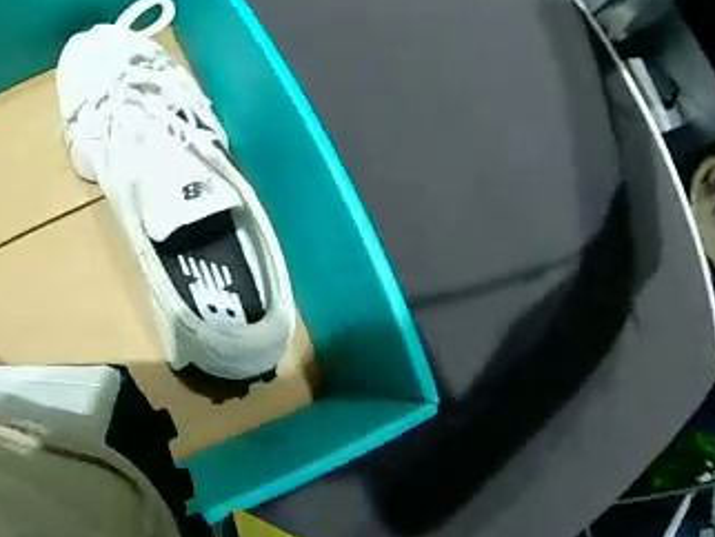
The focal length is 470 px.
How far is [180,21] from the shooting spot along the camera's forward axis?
1.119 ft

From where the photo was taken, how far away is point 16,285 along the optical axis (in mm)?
287

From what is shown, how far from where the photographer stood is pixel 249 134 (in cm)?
31.8

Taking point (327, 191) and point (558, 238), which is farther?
point (558, 238)

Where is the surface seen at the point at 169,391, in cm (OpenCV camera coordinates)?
(-13.6, 9.0, 31.5)

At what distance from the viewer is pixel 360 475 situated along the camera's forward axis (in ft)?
1.182

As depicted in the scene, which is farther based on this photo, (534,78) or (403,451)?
(534,78)

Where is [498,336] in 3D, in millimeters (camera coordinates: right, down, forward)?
(135, 57, 427)

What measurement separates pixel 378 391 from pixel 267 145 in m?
0.171

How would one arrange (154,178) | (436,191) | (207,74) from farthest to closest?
(436,191) → (207,74) → (154,178)

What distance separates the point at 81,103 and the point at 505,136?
0.401m

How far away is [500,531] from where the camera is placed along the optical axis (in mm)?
401

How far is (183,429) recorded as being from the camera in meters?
0.314

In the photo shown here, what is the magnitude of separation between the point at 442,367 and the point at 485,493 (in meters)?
0.131

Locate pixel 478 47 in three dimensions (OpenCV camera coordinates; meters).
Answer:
(0.156, -0.254, 0.495)

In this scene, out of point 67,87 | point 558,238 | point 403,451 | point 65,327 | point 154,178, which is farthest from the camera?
point 558,238

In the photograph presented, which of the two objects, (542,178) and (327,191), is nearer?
(327,191)

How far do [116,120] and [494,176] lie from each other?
0.349 m

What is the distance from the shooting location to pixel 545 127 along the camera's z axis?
50.4 centimetres

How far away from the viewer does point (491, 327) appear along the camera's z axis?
426 millimetres

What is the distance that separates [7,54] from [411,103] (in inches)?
14.23

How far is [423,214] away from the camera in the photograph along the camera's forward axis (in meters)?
0.420

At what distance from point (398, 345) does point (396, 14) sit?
0.386 m
